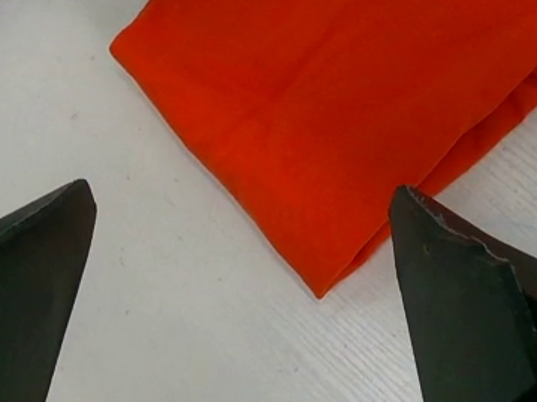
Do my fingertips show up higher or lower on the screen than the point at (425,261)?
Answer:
The fingertips are higher in the shot.
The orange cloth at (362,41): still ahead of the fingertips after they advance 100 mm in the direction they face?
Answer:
Yes.
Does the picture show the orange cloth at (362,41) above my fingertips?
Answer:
Yes.
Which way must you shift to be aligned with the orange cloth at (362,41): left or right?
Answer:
Right for the orange cloth at (362,41).
